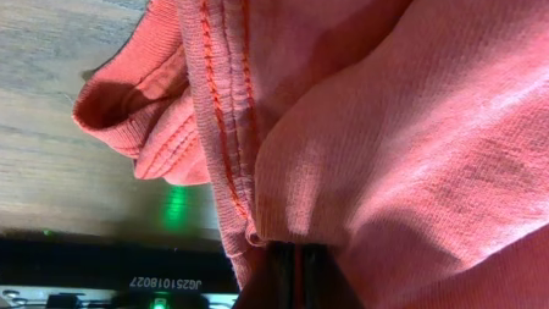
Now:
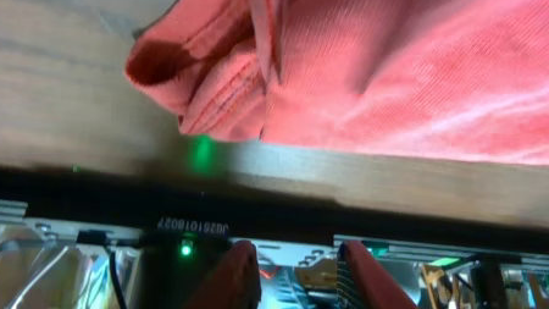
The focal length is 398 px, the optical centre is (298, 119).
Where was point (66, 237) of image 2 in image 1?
[35, 302]
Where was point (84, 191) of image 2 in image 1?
[55, 253]
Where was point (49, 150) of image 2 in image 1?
[19, 216]
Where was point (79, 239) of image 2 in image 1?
[49, 304]
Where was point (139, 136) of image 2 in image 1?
[110, 199]
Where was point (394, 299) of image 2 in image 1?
on the gripper
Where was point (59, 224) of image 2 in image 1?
[28, 289]
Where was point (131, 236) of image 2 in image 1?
[102, 297]
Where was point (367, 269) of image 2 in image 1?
on the gripper
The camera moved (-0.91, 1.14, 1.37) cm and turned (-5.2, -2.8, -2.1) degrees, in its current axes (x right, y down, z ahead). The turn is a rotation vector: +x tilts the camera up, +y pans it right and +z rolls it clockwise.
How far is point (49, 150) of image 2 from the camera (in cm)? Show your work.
In image 1: (19, 216)
Lens distortion: small
With the camera's turn undone = (19, 216) rotated by (5.2, 2.8, 2.1) degrees = (49, 167)
Shift in y = 167 - 150 = 17 px
Pixels from centre = 167 - 119 = 48 px
Depth = (focal length * move down - pixels from centre * move ahead) / shift = (398 * 1.14 - 48 * 1.37) / 17 = (453.72 - 65.76) / 17 = 387.96 / 17 = 22.8 cm
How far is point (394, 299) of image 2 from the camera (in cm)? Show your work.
In image 1: it moves with the camera, so can't triangulate
Depth by eye ≈ 6.4 cm
